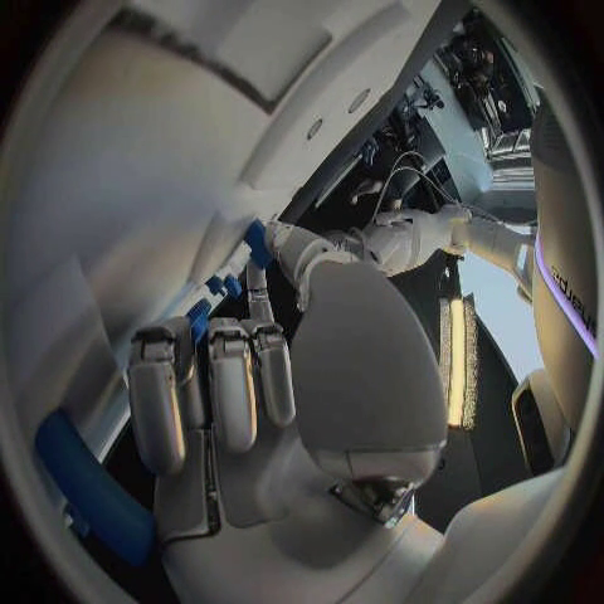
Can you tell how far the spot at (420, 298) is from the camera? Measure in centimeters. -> About 188.5 cm
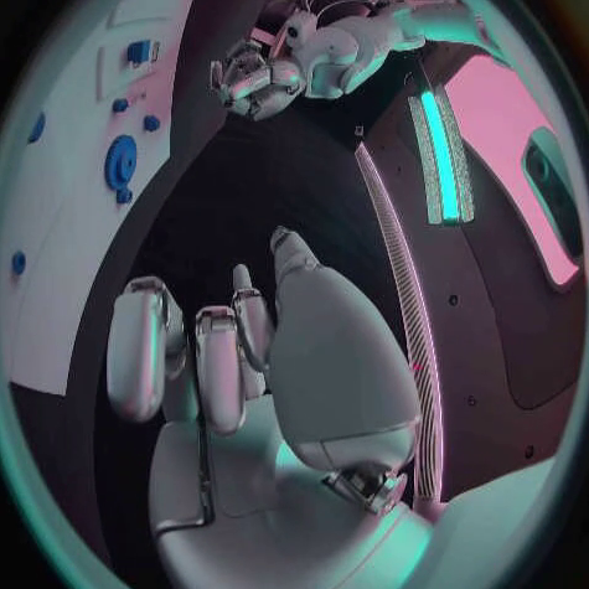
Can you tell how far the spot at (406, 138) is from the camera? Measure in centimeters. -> About 145.4 cm
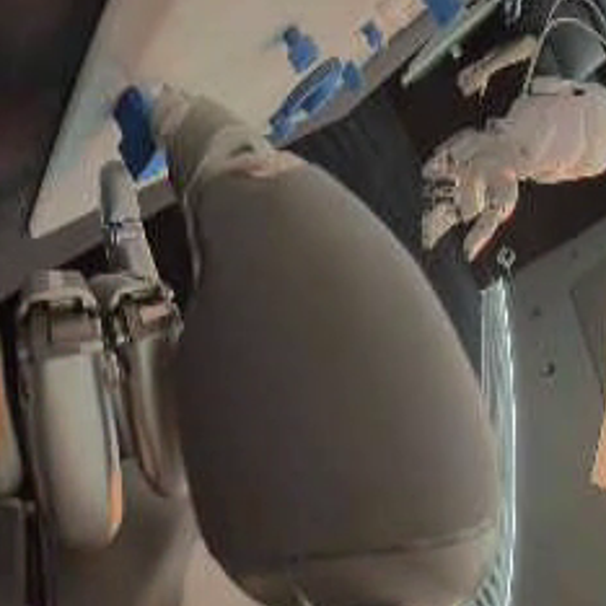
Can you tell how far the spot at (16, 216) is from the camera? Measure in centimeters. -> About 11.9 cm
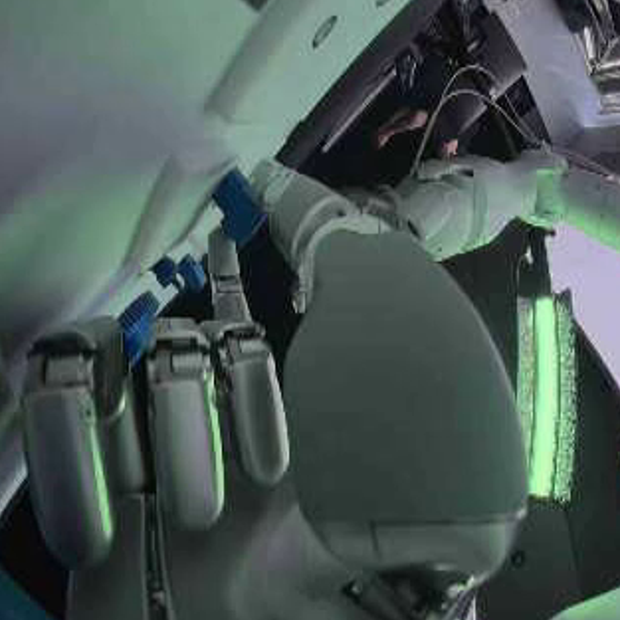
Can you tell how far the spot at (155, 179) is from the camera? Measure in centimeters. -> About 7.7 cm
